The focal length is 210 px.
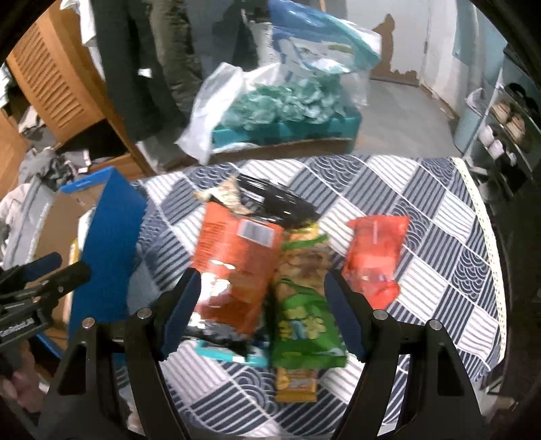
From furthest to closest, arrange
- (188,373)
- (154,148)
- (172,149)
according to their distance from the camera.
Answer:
(172,149), (154,148), (188,373)

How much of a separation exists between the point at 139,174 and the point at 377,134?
113.5 centimetres

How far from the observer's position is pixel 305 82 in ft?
1.10

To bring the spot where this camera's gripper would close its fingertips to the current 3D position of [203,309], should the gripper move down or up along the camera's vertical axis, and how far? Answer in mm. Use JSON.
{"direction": "down", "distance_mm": 43}

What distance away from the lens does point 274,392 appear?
178 mm

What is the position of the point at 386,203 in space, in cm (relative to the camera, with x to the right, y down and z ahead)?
(19.1, -2.4, 27.8)

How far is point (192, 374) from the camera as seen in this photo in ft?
0.65

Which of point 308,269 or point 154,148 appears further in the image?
point 154,148

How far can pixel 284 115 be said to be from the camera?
1.249 ft

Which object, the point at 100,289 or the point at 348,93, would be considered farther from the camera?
the point at 348,93

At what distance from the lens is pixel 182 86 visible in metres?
0.39

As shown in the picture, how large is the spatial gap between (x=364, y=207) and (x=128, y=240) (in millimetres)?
375

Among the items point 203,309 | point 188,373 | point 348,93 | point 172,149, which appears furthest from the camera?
point 172,149

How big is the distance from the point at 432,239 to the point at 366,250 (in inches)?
5.30

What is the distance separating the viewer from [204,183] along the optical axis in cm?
33.5

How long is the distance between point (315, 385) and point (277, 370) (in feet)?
0.17

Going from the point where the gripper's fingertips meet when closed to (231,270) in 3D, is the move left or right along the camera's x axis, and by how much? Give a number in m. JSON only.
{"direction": "left", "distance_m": 0.028}

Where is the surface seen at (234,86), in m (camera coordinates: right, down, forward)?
(-0.063, -0.305, 0.409)

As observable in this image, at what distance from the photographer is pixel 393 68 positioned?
1.00 meters

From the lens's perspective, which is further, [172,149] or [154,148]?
[172,149]

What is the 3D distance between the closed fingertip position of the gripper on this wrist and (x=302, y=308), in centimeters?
6.2

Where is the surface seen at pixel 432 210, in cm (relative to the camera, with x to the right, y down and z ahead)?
(27.7, -1.4, 25.4)

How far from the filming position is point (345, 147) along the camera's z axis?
46.6 cm

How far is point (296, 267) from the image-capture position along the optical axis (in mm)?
184

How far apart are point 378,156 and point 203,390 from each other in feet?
1.40

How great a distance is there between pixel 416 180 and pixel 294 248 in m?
0.25

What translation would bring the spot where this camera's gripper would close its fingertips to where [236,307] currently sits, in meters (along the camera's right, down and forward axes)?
(-0.023, 0.040, 0.039)
